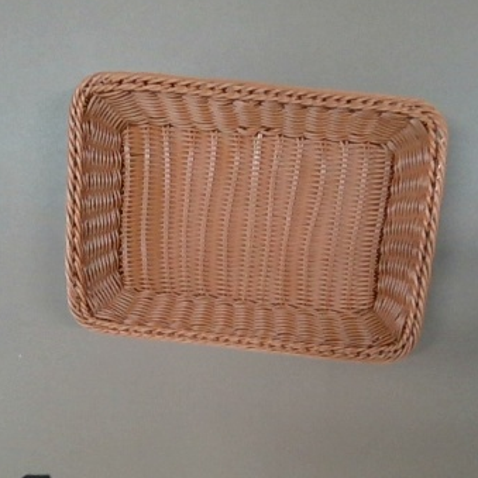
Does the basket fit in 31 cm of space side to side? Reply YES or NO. YES
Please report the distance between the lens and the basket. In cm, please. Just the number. 56
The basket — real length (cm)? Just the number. 34
